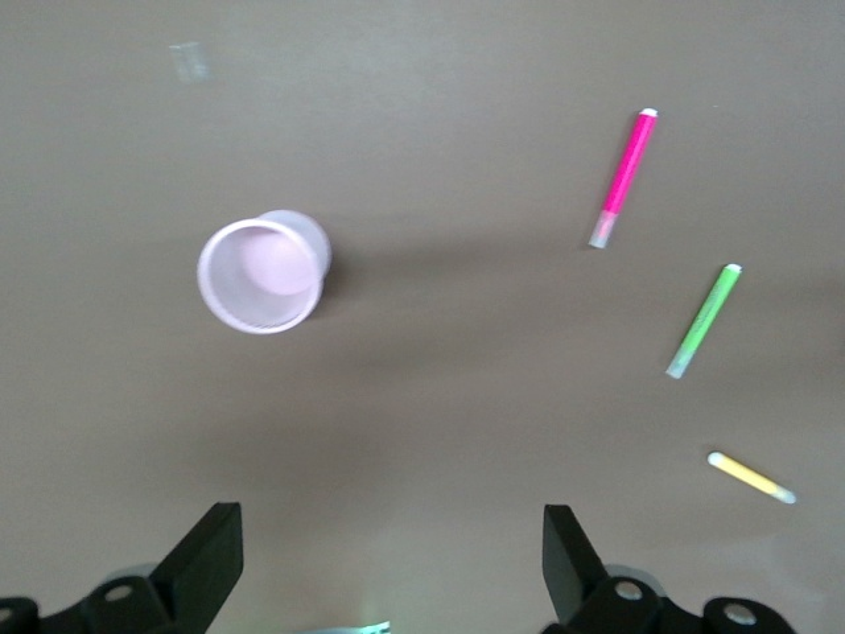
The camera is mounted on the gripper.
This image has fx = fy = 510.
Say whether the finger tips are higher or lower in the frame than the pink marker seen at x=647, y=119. Lower
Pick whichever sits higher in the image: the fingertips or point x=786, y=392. Point x=786, y=392
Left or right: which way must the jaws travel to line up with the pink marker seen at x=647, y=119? right
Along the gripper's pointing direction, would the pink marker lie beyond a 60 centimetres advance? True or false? False
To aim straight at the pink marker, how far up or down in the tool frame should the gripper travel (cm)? 21.9 up
